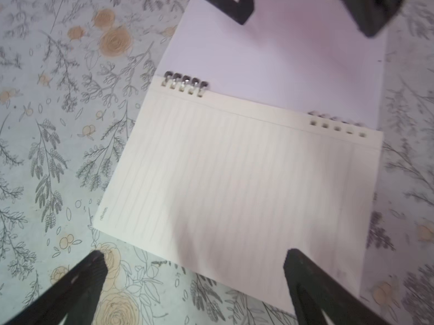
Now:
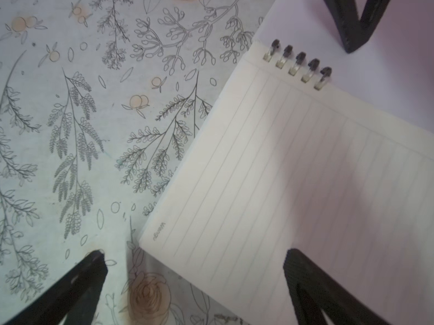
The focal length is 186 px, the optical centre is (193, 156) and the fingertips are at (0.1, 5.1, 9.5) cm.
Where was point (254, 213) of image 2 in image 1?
[166, 187]
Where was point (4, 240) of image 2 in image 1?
[4, 242]
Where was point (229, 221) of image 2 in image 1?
[150, 196]
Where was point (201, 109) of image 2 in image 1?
[131, 126]
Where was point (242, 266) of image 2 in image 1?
[160, 225]
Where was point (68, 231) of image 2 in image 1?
[48, 226]
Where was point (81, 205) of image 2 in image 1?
[54, 207]
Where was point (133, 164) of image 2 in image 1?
[87, 172]
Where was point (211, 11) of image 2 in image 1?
[132, 59]
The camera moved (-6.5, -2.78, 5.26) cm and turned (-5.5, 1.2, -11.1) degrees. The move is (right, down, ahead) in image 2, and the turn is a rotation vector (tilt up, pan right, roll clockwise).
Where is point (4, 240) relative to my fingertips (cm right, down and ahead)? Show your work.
In image 1: (4, 242)
Lens distortion: small
Without the rotation = (4, 242) rotated by (5.5, -1.2, 11.1) degrees = (-10, 186)
Shift in y = 186 - 240 = -54 px
Pixels from centre = 186 - 156 = 30 px
Depth = (focal length * move down - pixels from centre * move ahead) / shift = (186 * (-2.78) - 30 * 5.26) / (-54) = (-517.08 - 157.8) / (-54) = -674.88 / (-54) = 12.5 cm
Right of the camera: about -12.8 cm
Down from the camera: about 5.3 cm
From the fingertips = (right, down, depth) - fingertips = (-12.8, 5.3, 12.5) - (0.1, 5.1, 9.5) = (-12.9, 0.2, 3.0) cm
Between the fingers? no
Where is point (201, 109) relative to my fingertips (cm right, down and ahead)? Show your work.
In image 1: (131, 126)
Lens distortion: small
Without the rotation = (131, 126) rotated by (5.5, -1.2, 11.1) degrees = (134, 95)
Shift in x = 134 - 201 = -67 px
Pixels from centre = 134 - 193 = -59 px
Depth = (focal length * move right - pixels from centre * move ahead) / shift = (186 * (-6.5) - (-59) * 5.26) / (-67) = (-1209 - (-310.34)) / (-67) = -898.66 / (-67) = 13.4 cm
Right of the camera: about 0.5 cm
Down from the camera: about -3.2 cm
From the fingertips = (right, down, depth) - fingertips = (0.5, -3.2, 13.4) - (0.1, 5.1, 9.5) = (0.4, -8.3, 3.9) cm
Between the fingers? no
